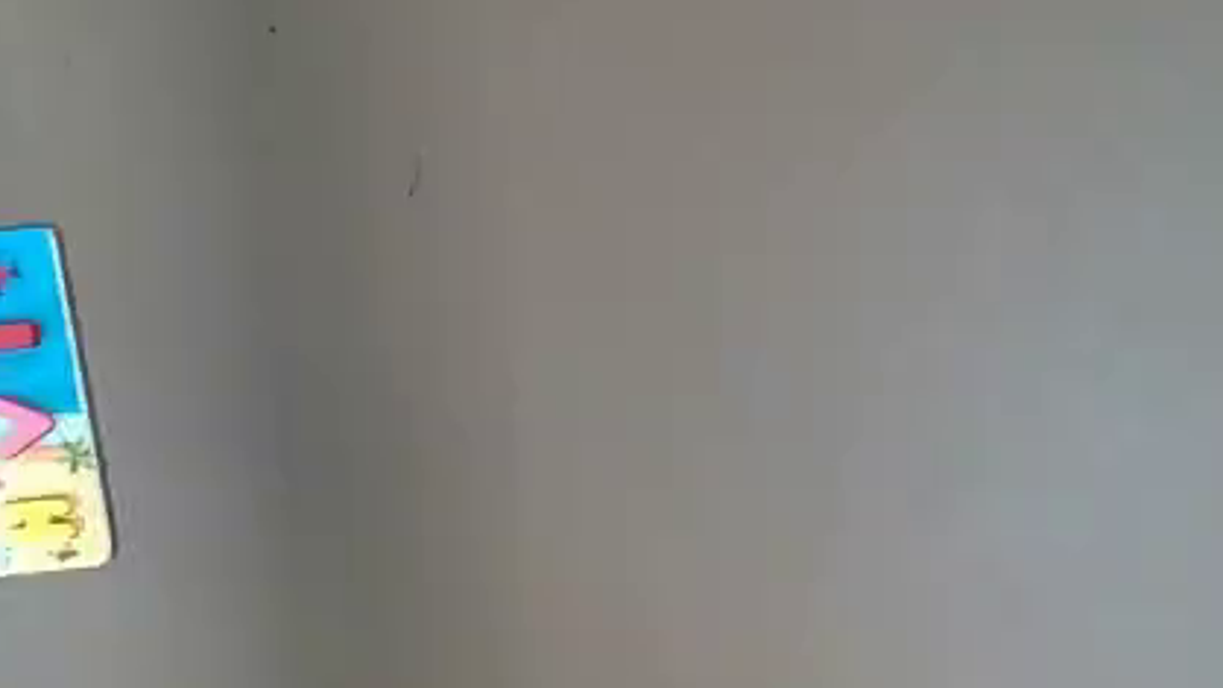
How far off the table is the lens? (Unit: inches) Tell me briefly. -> The camera is at 22.9 inches.
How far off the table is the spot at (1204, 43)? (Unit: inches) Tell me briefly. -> Its height is 0.0 inches.
